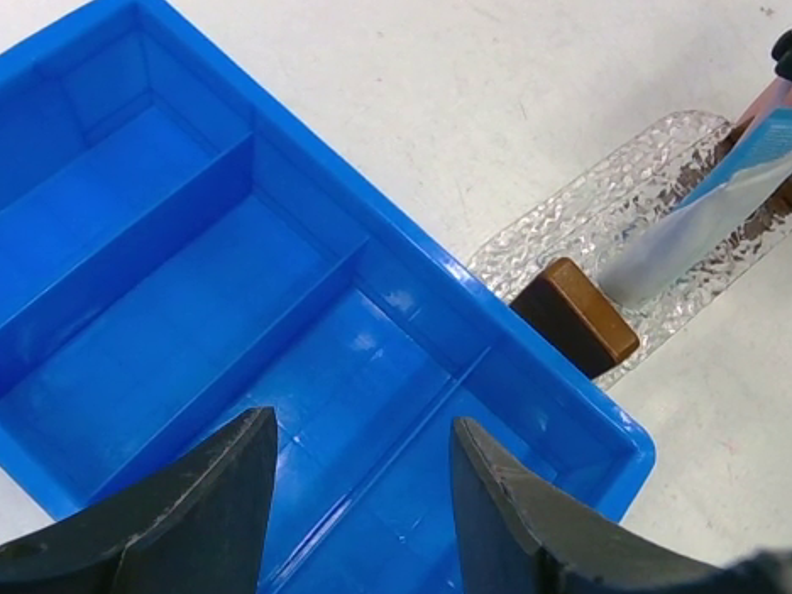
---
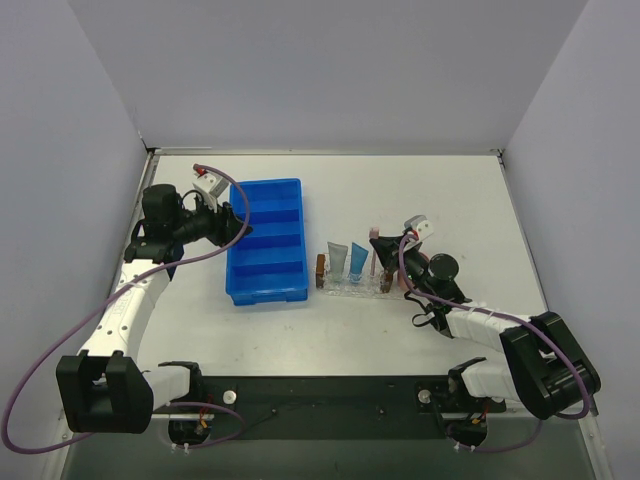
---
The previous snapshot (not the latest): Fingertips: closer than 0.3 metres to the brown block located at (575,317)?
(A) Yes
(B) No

A

